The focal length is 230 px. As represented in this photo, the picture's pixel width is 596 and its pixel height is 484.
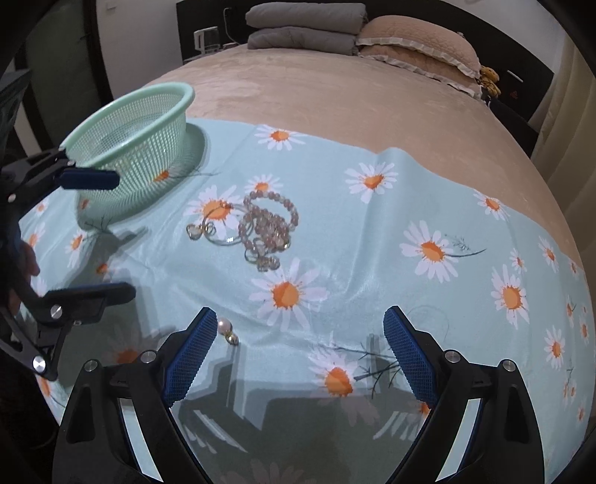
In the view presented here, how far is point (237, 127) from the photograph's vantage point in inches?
10.94

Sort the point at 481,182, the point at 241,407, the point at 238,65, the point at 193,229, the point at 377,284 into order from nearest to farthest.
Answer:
the point at 241,407
the point at 377,284
the point at 193,229
the point at 481,182
the point at 238,65

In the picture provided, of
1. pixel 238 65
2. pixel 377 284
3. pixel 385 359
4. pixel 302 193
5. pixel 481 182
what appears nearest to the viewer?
pixel 385 359

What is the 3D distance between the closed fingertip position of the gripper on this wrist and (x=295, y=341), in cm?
3.2

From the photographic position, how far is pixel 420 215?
19.4cm

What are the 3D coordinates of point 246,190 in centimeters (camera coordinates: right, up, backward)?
(-5.0, 5.6, -21.6)

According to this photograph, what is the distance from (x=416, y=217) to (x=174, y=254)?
0.710 ft

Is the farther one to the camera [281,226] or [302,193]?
[302,193]

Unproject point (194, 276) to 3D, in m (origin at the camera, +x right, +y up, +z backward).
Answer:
(-0.080, -0.022, -0.165)

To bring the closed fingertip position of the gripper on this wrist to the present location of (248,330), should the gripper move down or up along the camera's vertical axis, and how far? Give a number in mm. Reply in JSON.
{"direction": "down", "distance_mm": 20}

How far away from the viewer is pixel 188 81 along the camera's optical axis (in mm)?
491

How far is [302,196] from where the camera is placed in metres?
0.211

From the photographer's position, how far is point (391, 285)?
158 mm

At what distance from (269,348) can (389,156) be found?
0.741 feet

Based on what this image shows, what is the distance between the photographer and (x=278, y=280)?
0.166 meters

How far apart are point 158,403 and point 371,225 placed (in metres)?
0.188

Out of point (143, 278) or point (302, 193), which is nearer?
point (143, 278)

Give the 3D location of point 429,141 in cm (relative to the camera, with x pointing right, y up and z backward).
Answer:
(21.1, 17.0, -29.4)

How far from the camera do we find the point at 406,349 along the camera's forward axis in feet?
0.273

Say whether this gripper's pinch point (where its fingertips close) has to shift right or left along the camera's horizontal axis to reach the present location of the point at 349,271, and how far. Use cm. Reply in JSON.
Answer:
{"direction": "right", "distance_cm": 3.8}

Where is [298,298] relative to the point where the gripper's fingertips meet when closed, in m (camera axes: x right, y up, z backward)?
(0.000, 0.000, -0.031)

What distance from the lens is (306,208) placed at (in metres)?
0.203

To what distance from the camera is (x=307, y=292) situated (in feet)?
0.532

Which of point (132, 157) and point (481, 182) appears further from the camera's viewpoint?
point (481, 182)

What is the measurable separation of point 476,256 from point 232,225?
0.232 metres

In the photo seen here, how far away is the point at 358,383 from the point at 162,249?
0.188m

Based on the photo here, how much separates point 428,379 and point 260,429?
0.105 metres
